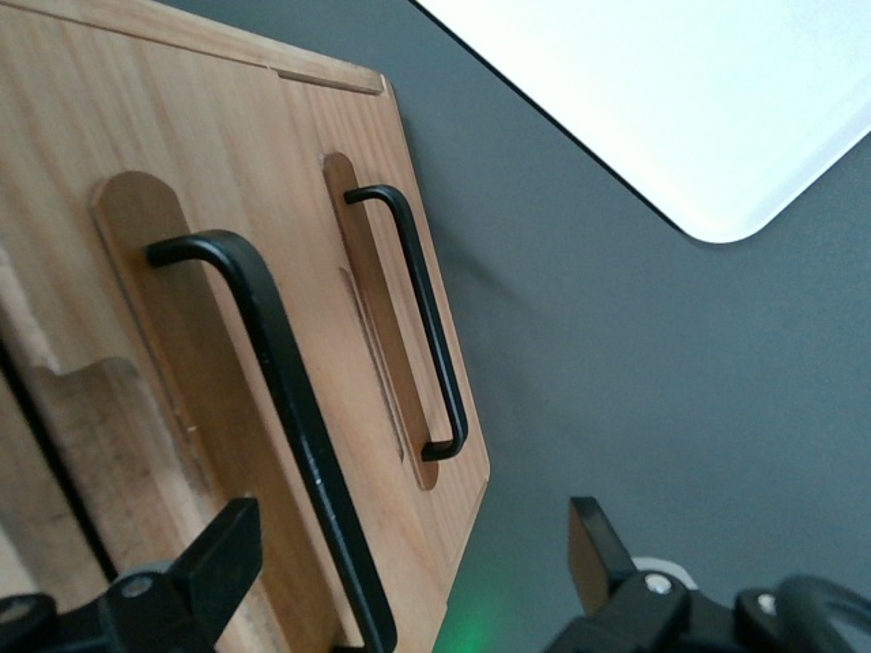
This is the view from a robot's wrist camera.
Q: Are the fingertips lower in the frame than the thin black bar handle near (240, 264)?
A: Yes.
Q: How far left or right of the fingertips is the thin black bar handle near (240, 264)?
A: 1.9 inches to the left to line up with the thin black bar handle near (240, 264).
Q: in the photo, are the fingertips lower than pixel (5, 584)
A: No.
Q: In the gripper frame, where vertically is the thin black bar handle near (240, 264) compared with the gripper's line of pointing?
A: 2.8 inches up in the tool frame.
